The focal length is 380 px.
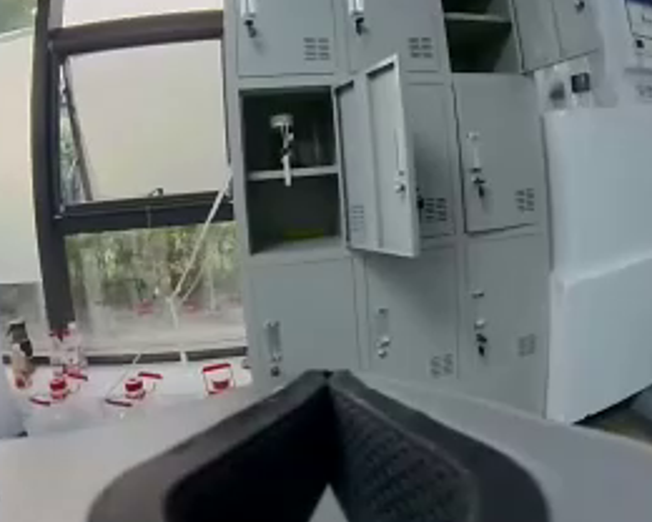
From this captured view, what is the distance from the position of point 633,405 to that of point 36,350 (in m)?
2.527

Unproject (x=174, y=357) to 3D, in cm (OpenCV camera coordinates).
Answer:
(-69.0, 45.8, 169.1)

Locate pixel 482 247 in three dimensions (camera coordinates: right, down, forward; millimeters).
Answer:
(440, -30, 1024)

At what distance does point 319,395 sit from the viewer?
0.109 m

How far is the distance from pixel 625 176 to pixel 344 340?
102.1cm

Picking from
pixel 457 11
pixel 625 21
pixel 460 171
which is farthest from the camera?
pixel 625 21

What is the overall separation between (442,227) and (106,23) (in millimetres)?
1681

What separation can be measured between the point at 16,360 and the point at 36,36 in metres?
1.447

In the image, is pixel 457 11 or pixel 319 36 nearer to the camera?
pixel 319 36

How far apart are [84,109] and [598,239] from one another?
217.0cm

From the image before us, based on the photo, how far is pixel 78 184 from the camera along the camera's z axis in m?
1.595

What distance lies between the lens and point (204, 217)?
5.114 ft

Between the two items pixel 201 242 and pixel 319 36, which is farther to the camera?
pixel 201 242

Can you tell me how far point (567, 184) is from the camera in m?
0.986

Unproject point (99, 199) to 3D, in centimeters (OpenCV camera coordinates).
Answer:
(-108.9, -26.2, 163.9)

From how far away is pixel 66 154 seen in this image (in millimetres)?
1545

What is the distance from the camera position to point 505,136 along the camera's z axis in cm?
97.8

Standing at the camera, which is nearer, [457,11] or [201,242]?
[457,11]

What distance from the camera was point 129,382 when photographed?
4.009ft

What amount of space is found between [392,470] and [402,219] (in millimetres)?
712

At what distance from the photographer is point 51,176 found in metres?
1.444

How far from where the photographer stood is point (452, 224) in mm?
998

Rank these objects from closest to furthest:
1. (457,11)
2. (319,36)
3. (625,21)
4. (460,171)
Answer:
(319,36)
(460,171)
(457,11)
(625,21)
